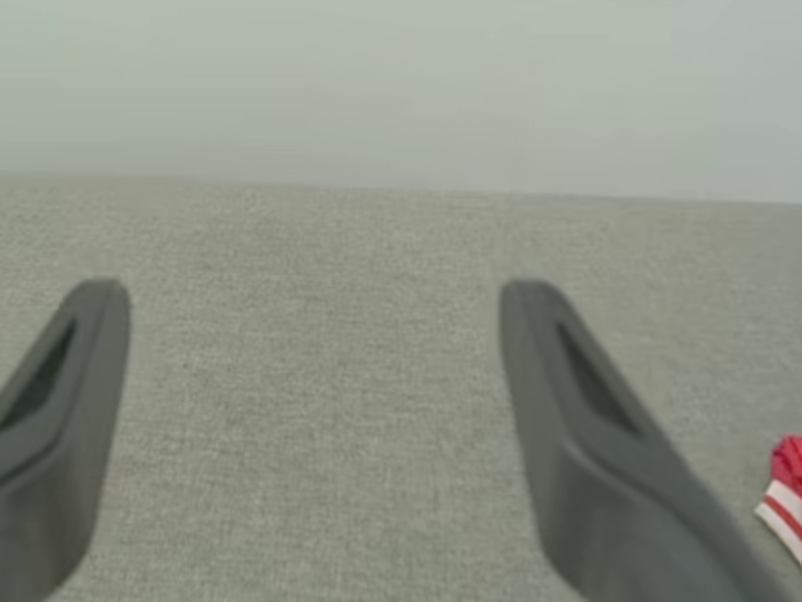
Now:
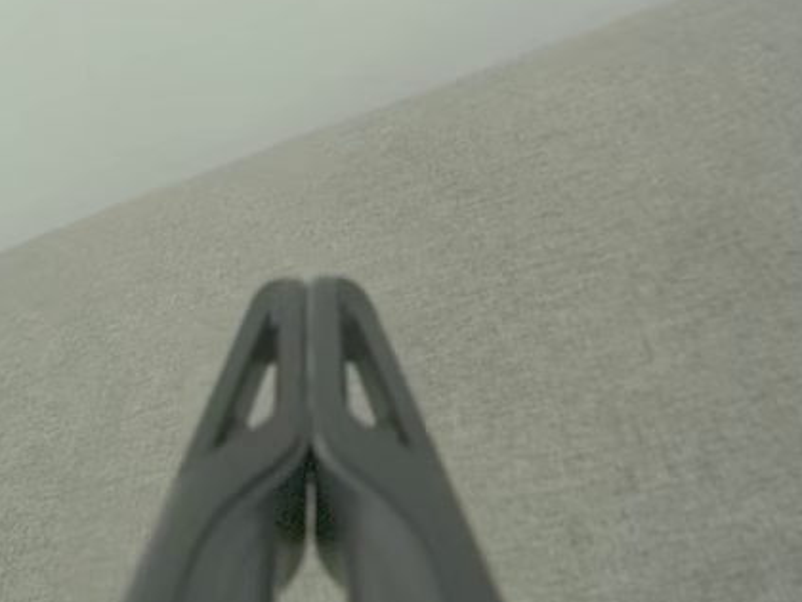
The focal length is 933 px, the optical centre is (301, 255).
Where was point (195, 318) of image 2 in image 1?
[28, 321]
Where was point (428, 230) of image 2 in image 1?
[275, 320]
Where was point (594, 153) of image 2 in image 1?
[436, 308]
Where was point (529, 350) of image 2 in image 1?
[337, 465]
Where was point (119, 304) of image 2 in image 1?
out of view
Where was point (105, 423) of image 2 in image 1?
out of view
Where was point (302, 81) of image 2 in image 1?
[181, 122]
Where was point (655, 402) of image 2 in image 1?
[431, 547]
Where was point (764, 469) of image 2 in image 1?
out of view
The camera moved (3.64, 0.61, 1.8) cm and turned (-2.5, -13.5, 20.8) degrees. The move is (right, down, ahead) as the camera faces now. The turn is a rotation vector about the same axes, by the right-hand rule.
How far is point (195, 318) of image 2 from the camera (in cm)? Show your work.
Same point in image 1: (28, 321)
Lens distortion: small
With the camera's turn undone = (28, 321) rotated by (2.5, 13.5, -20.8) degrees = (283, 330)
Disparity in x = 283 - 195 = 88 px
Pixels from centre = 283 - 301 = -18 px
Depth = (focal length * move right - pixels from centre * move ahead) / disparity = (933 * 3.64 - (-18) * 1.8) / 88 = (3396.12 - (-32.4)) / 88 = 3428.52 / 88 = 39.0 cm
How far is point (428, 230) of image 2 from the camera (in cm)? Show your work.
Same point in image 1: (275, 320)
Lens distortion: small
With the camera's turn undone = (275, 320) rotated by (2.5, 13.5, -20.8) degrees = (511, 246)
Disparity in x = 511 - 428 = 83 px
Pixels from centre = 511 - 301 = 210 px
Depth = (focal length * move right - pixels from centre * move ahead) / disparity = (933 * 3.64 - 210 * 1.8) / 83 = (3396.12 - 378) / 83 = 3018.12 / 83 = 36.4 cm
